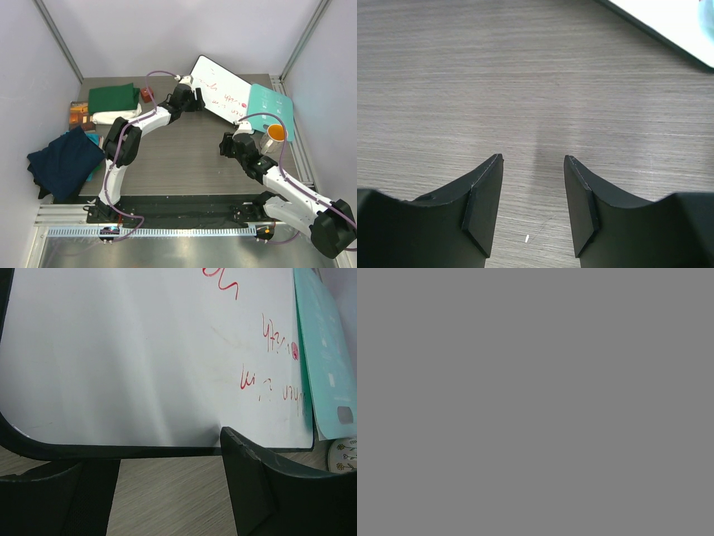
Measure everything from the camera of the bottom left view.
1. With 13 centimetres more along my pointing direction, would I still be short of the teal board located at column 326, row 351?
Yes
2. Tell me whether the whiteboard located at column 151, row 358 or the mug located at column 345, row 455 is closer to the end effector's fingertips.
whiteboard
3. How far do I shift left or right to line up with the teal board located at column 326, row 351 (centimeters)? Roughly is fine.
right by 25
